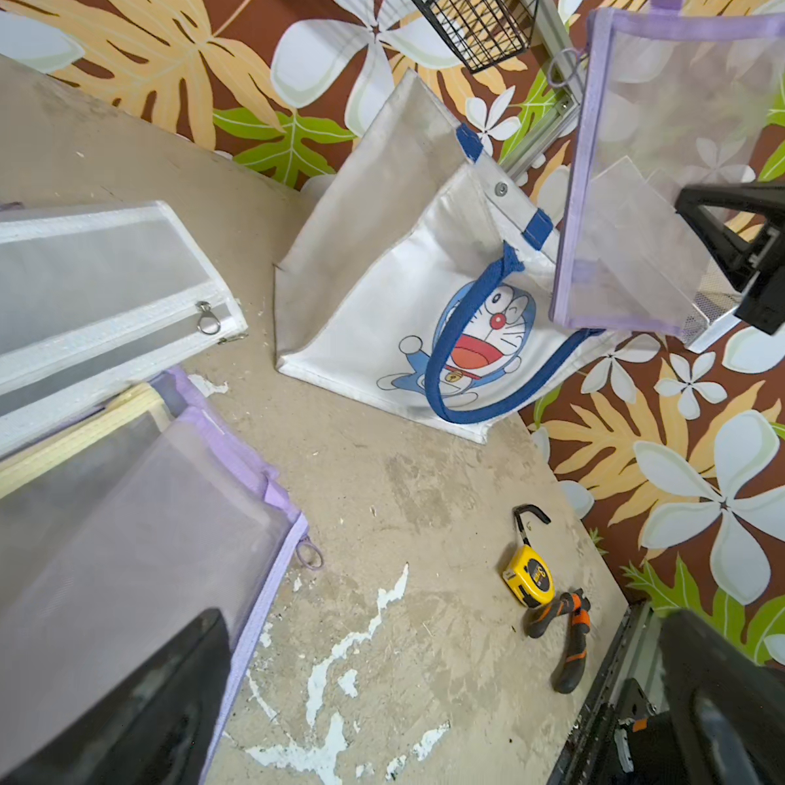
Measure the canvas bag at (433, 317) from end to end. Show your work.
True size ≈ 28.7 cm
Edge pixels: (325, 192), (514, 410)
Size in pixels = √((514 − 325)² + (410 − 192)²) = 289 px
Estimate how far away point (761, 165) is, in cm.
64.1
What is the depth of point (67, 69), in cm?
41.8
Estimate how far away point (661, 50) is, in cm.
27.3
